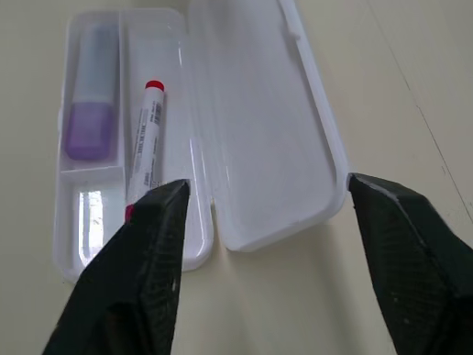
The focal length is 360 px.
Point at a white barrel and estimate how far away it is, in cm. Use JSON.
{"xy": [151, 110], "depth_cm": 23.5}
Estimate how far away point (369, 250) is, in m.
0.09
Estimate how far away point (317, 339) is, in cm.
20.3
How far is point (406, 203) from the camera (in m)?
0.07
